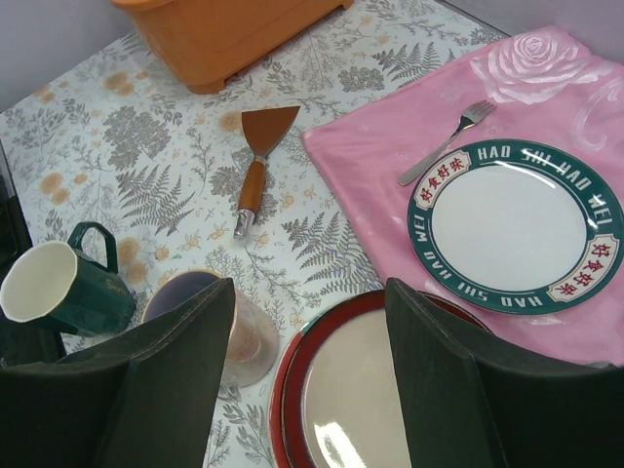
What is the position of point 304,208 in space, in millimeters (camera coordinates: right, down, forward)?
(-9, -37, 469)

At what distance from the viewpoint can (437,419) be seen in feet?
0.289

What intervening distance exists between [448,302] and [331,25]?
0.496 m

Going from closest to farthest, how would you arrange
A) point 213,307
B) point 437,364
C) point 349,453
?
1. point 437,364
2. point 213,307
3. point 349,453

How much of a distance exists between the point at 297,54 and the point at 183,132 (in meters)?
0.217

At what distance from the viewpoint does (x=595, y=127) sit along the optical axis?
41.9 centimetres

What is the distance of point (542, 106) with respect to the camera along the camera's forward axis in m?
0.449

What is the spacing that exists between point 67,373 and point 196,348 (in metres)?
0.050

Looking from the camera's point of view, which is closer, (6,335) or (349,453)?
(349,453)

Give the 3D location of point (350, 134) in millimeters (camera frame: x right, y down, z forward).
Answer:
(49, -134, 491)

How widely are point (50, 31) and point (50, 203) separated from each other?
364mm

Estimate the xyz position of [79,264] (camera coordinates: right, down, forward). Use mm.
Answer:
(-225, 26, 367)

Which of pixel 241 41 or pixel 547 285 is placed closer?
pixel 547 285

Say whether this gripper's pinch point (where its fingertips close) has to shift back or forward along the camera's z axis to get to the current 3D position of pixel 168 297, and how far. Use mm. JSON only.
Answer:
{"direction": "forward", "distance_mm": 182}

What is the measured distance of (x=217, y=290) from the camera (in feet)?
0.418

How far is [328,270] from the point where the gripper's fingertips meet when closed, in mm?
278

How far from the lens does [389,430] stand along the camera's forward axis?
0.322 meters

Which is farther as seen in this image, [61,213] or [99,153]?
[99,153]

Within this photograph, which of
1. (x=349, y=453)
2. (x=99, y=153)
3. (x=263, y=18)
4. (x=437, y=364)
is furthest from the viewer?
(x=99, y=153)

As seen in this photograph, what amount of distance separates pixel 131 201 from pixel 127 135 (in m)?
0.136

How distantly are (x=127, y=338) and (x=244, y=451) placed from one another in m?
0.329

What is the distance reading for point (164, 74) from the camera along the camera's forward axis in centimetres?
65.5

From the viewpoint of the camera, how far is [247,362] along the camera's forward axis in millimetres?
338

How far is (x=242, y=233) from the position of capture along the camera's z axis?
44.1 cm

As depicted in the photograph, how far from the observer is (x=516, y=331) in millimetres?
344

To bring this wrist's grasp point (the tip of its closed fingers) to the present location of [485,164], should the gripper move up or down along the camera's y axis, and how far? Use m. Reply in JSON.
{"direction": "up", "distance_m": 0.102}

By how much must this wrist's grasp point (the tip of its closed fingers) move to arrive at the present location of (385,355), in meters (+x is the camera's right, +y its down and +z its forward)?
(0.068, 0.088, 0.199)
